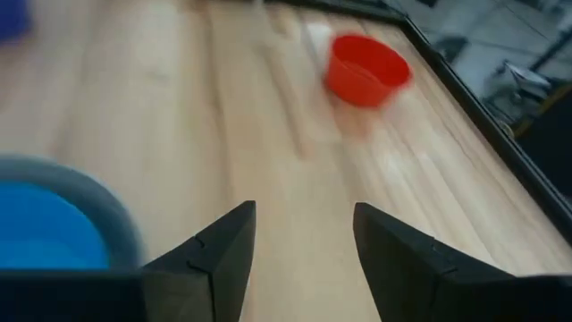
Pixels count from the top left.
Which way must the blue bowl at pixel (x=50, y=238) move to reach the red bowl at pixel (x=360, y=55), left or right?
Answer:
Right
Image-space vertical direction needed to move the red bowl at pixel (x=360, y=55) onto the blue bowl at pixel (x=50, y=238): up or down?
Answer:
Down
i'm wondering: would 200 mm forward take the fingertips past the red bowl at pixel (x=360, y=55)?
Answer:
No
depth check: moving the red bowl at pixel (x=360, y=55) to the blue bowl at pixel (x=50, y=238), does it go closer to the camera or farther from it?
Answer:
Closer
